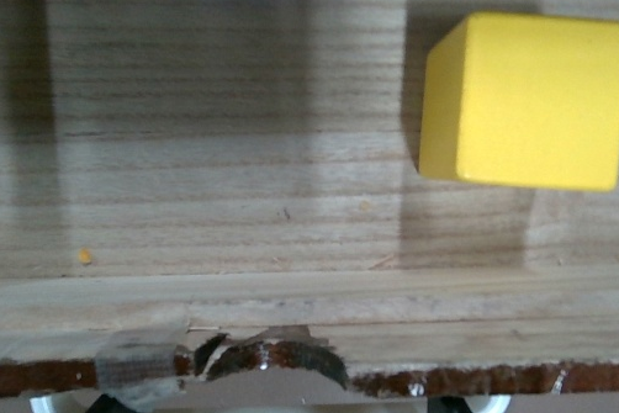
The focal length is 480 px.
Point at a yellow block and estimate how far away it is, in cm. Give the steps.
Position in the image: (528, 89)
Edges: (519, 184), (533, 15)
Apparent span = √((533 − 519)² + (184 − 15)²) = 170 px
Physical span ≈ 5.2 cm
Distance from the camera = focal length × physical span / apparent span = 480 × 5.2 / 170 = 14.7 cm
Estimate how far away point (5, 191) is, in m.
0.185
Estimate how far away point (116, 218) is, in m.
0.187
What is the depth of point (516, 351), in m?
0.113
